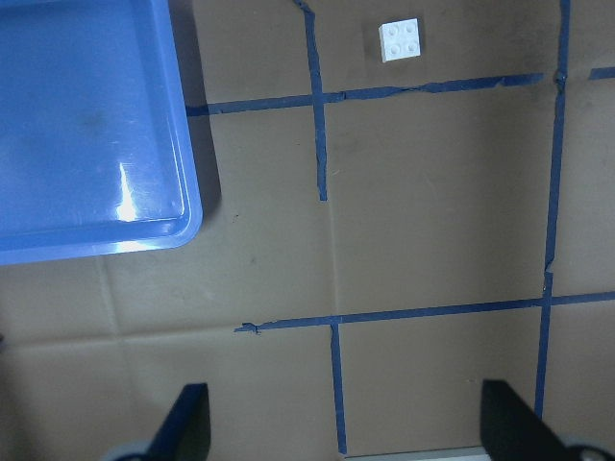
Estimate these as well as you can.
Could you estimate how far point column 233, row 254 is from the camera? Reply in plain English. From where the picture was taken, point column 233, row 254 is about 48.1 centimeters away.
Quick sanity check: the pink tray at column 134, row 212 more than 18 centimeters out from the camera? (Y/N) There isn't a pink tray in this view.
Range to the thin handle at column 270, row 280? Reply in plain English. I don't see any thin handle in this image.
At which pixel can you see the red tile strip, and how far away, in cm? I'd need a view that shows the red tile strip, and this one doesn't.
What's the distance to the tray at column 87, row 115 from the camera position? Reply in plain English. From where the picture was taken, the tray at column 87, row 115 is about 43.9 centimeters away.
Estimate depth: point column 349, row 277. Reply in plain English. Point column 349, row 277 lies at roughly 49.0 centimeters from the camera.
